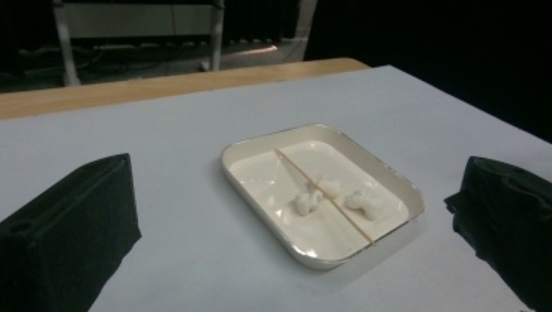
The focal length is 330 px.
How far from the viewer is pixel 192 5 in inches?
67.79

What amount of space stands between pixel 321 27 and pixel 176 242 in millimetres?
1545

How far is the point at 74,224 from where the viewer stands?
6.1 centimetres

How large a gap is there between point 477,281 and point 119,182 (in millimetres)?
283

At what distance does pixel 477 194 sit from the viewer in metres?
0.080

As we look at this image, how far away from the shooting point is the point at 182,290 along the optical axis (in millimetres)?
207

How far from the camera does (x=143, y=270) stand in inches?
8.40

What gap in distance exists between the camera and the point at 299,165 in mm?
334

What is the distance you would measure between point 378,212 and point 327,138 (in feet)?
0.362

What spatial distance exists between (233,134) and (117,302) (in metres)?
0.210

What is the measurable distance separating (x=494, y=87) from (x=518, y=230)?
1.006 metres

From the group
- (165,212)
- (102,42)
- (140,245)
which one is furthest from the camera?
(102,42)

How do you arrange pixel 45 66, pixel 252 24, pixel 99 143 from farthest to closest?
1. pixel 252 24
2. pixel 45 66
3. pixel 99 143

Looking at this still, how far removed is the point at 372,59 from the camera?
1.283 m

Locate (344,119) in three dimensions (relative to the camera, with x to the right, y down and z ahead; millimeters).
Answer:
(91, -49, 440)

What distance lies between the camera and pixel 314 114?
43.5cm

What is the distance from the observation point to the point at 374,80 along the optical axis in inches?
22.67

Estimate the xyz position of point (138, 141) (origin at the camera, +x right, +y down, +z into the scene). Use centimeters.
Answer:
(-13.8, -1.4, 32.2)

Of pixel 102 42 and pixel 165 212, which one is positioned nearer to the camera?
pixel 165 212

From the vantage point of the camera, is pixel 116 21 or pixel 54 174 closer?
pixel 54 174

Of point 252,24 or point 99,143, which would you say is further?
point 252,24

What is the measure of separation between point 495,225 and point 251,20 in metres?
2.762

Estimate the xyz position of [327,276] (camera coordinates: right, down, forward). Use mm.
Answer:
(37, 87, 236)
